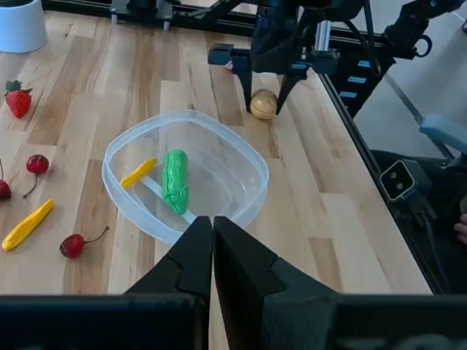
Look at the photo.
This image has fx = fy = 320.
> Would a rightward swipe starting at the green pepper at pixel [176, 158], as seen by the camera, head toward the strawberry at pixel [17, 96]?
No
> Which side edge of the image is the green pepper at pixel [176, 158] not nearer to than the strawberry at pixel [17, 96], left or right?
Left
